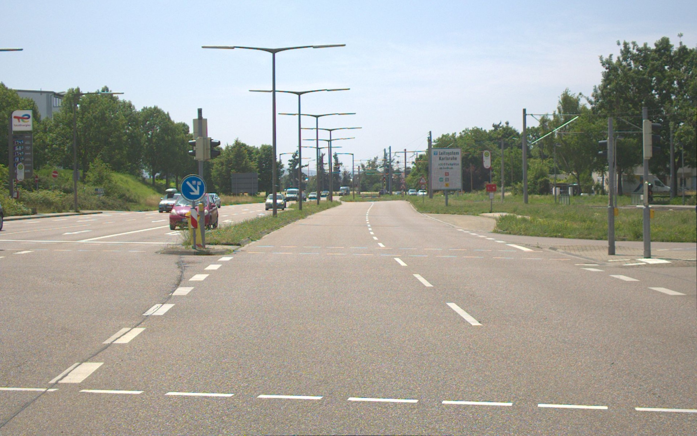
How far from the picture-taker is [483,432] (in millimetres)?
7974

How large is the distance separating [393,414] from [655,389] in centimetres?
244

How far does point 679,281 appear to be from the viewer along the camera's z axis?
21.9 metres

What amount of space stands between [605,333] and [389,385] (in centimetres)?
436

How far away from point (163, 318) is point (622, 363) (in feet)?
20.2

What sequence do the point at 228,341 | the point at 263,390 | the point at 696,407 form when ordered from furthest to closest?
the point at 228,341 → the point at 263,390 → the point at 696,407

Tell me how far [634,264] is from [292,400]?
1949 centimetres

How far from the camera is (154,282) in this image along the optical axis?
20.7 meters

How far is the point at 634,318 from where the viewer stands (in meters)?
15.3

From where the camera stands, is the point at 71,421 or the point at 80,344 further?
the point at 80,344

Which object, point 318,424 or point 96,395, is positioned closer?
point 318,424

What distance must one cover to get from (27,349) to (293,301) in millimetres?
6056

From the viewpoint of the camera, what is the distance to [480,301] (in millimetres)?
17746

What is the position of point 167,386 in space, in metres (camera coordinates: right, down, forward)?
(-1.39, 1.34, 9.69)

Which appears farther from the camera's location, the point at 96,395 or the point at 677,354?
the point at 677,354

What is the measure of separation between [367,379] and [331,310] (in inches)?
237

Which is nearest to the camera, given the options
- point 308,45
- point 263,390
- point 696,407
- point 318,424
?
point 318,424

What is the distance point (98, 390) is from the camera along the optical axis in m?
9.64

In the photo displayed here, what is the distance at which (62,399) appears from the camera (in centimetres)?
913

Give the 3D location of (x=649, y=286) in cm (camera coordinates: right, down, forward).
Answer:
(500, 120, 2047)

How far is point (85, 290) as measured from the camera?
1927cm

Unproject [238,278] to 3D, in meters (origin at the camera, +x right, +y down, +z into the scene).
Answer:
(-1.90, 1.14, 21.91)

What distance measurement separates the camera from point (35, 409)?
8.75 metres
